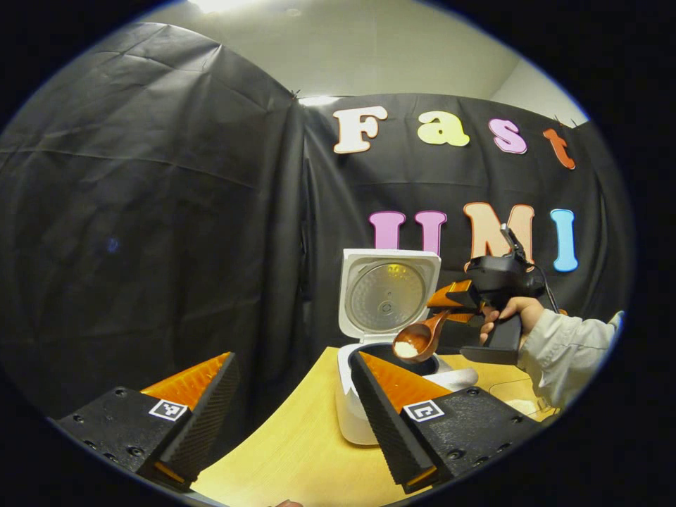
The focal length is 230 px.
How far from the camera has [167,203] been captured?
1.181 feet

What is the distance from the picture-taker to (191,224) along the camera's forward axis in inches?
16.75

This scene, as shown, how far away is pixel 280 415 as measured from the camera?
35.9cm

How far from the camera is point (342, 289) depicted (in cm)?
51.4

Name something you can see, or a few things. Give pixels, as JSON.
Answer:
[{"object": "wooden spoon", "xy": [419, 339]}, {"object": "white rice cooker", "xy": [348, 415]}, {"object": "grey sleeve", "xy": [562, 348]}]

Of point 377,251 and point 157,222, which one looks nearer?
point 157,222

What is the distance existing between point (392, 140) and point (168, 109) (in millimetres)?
901

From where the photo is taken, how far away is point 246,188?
2.035 feet

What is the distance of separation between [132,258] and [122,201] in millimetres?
128

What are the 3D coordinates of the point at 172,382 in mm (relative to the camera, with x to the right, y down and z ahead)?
(-82, 78, 75)

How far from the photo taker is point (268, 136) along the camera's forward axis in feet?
2.417

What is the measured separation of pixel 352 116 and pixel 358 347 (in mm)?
1162

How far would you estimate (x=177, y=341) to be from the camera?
37.6cm

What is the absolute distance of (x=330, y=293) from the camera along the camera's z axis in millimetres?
948

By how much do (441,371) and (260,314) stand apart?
58.8cm

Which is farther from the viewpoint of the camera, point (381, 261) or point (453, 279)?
point (453, 279)

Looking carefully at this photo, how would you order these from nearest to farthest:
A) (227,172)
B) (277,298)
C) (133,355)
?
(133,355) < (227,172) < (277,298)

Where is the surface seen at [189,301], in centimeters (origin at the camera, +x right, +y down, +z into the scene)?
(-33.3, 12.6, 42.2)
